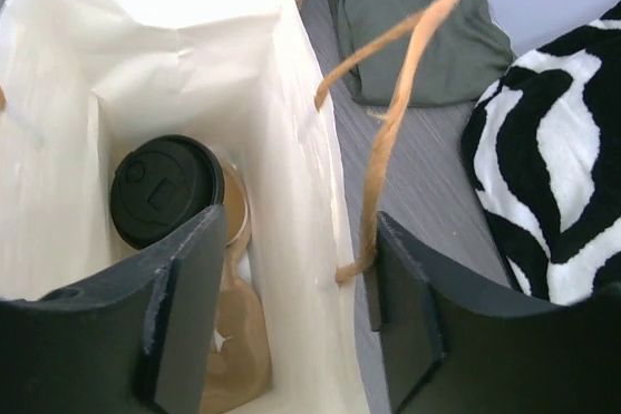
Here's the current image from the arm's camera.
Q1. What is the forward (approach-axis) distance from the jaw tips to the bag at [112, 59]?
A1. Around 4.5 in.

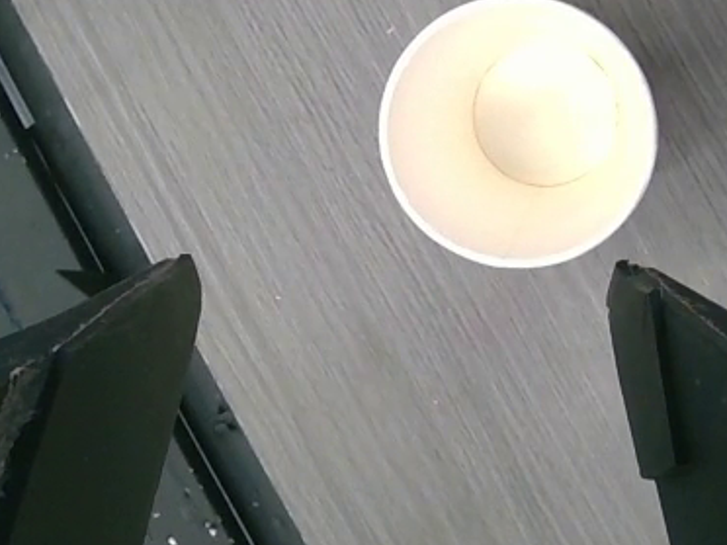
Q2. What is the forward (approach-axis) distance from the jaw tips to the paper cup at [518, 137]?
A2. Around 5.9 in.

